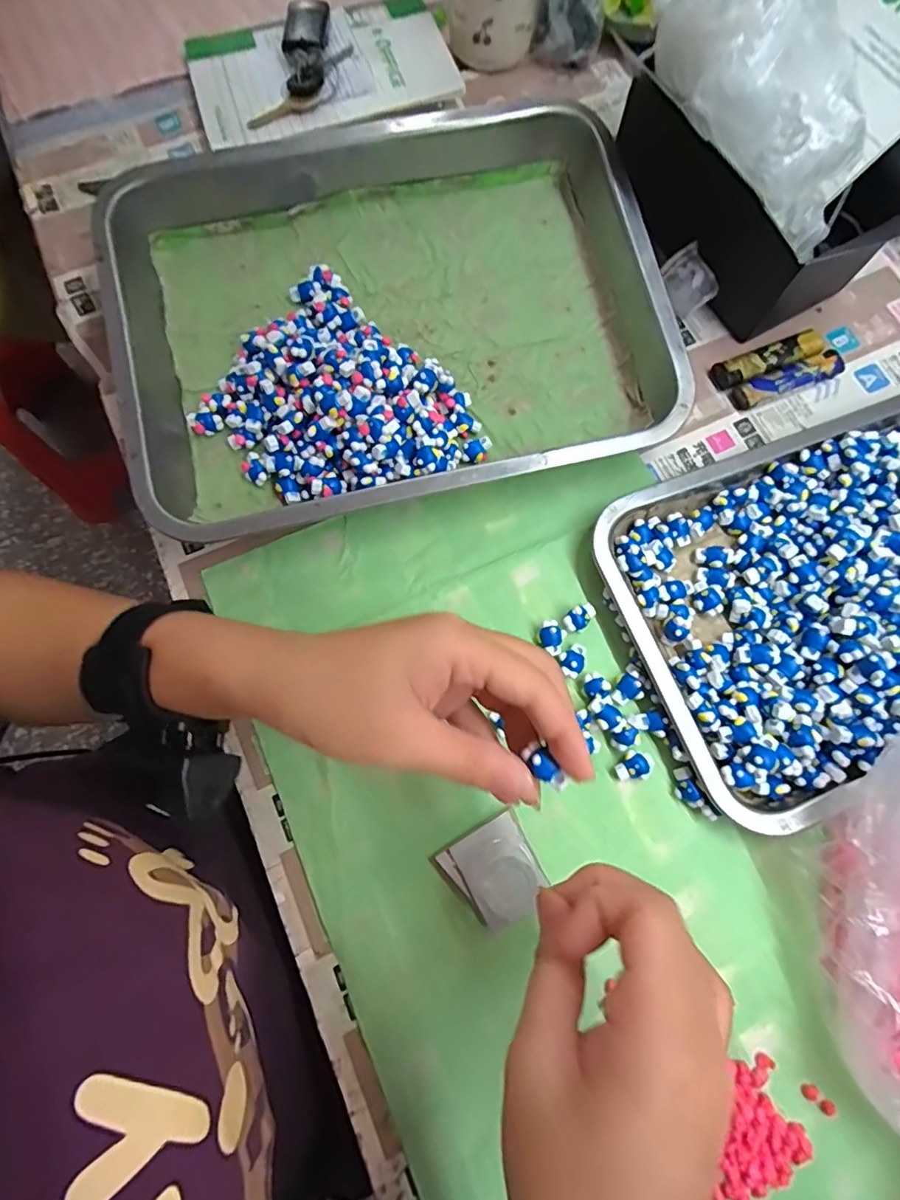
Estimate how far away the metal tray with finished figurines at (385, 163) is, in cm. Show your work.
Edges: (109, 362), (653, 249)
Physical size ≈ 38.1 cm
Size in pixels = √((653 - 109)² + (362 - 249)²) = 556 px
Focal length ≈ 520 px
Distance from the camera = focal length × physical size / size in pixels = 520 × 38.1 / 556 = 35.6 cm
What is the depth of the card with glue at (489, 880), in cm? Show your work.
Edges: (468, 832), (523, 919)
Physical size ≈ 5.6 cm
Size in pixels = √((523 - 468)² + (919 - 832)²) = 103 px
Distance from the camera = focal length × physical size / size in pixels = 520 × 5.6 / 103 = 28.3 cm
